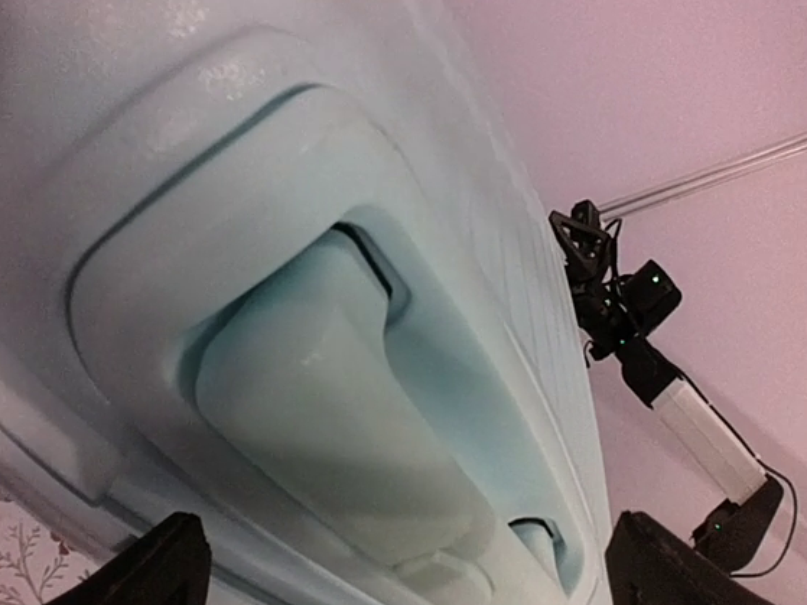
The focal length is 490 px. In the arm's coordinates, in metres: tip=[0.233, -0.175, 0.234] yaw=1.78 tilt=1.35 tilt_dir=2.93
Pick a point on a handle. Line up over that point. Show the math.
Handle: at (339, 405)
Where the gripper would land: (406, 546)
Offset right in the image: about -0.035 m
Offset up in the image: about 0.017 m
Image right, in the arm's axes = (cos(yaw), sin(yaw)) = (cos(1.78), sin(1.78)) = (-0.208, 0.978)
Image up, in the arm's axes = (-sin(yaw), cos(yaw)) = (-0.978, -0.208)
Move = offset right * image right + offset up * image up = -0.035 * (-0.208, 0.978) + 0.017 * (-0.978, -0.208) = (-0.009, -0.038) m
New position = tip + move = (0.233, -0.175) + (-0.009, -0.038) = (0.224, -0.213) m
Length of the move = sqrt((-0.009)^2 + (-0.038)^2) = 0.039 m
Lined up before the move (within 0.02 m)? 0.039 >= 0.02, so no
